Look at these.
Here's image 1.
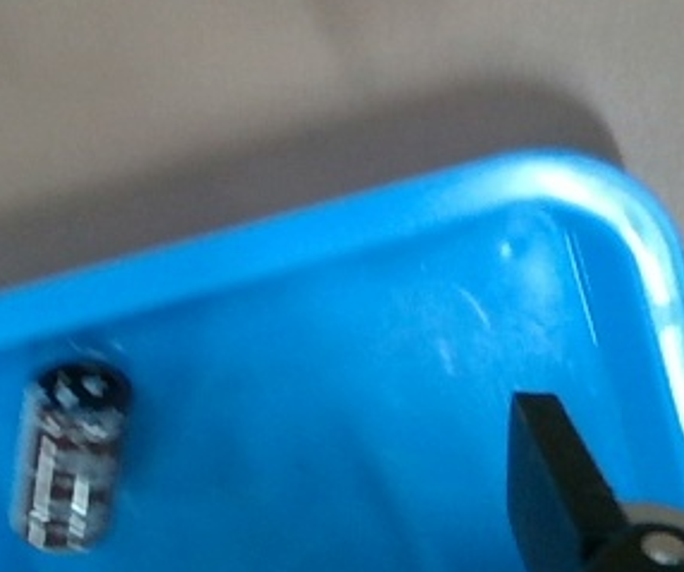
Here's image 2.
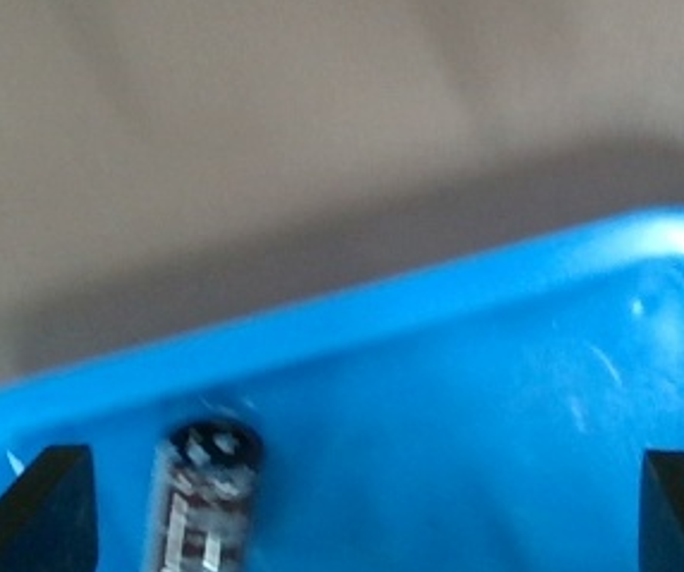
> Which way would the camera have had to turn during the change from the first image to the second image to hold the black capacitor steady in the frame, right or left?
Right
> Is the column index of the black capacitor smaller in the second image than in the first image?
No
